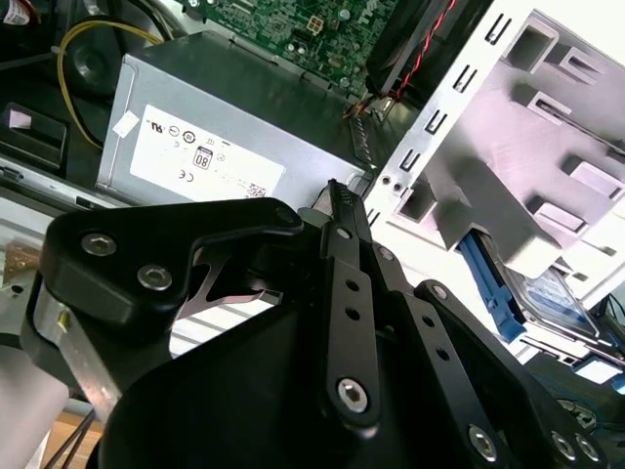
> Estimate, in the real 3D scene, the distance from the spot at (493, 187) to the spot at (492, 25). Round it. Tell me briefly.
~19 centimeters
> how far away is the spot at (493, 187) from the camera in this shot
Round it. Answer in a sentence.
I'd estimate 32 centimeters.
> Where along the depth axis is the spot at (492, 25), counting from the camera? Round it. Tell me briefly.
Roughly 16 centimeters from the viewpoint.
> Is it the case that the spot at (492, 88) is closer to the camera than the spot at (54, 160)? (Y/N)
N
